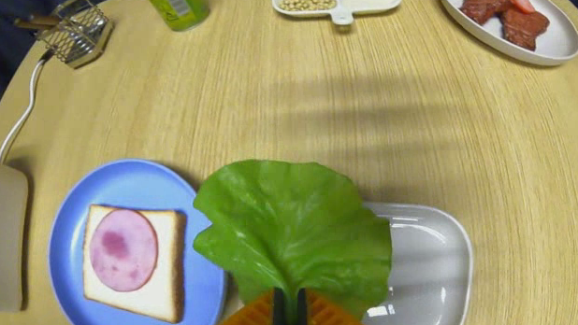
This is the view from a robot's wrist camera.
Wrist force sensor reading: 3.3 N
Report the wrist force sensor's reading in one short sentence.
The wrist force sensor reads 3.3 N.

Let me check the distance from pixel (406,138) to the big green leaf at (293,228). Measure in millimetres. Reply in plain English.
Roughly 151mm.

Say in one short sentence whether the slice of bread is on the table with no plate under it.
No, the bread is on a plate.

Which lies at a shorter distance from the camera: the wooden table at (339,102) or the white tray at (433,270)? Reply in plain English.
The white tray is closer to the camera.

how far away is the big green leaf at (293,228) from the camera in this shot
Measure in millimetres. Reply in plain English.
The depth is 156mm.

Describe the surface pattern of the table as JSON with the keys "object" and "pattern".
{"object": "table", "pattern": "wood grain"}

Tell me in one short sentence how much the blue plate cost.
I can't tell the plate's price from a photo.

